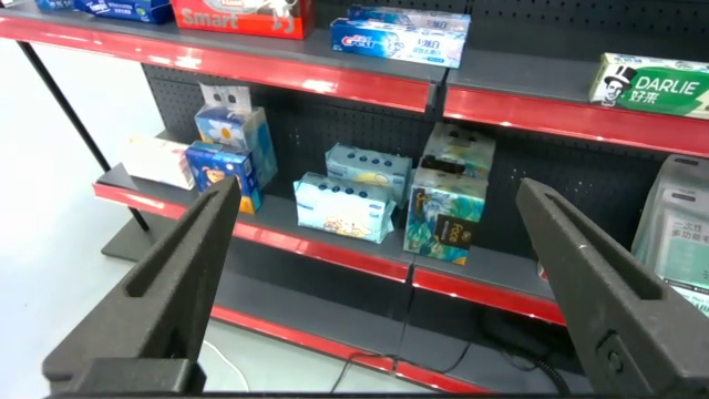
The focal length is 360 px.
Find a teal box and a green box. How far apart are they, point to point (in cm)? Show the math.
Teal box: at (447, 203), depth: about 66.1 cm
Green box: at (640, 83), depth: about 41.8 cm
Difference in the image plane: about 21.5 cm
Depth difference = 66.1 - 41.8 = 24.3 cm
Total distance = sqrt(difference in the image plane^2 + depth difference^2) = sqrt(21.5^2 + 24.3^2) = 32.4 cm
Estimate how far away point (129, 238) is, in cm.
140.6
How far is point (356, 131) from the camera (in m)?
0.885
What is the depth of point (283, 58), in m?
0.541
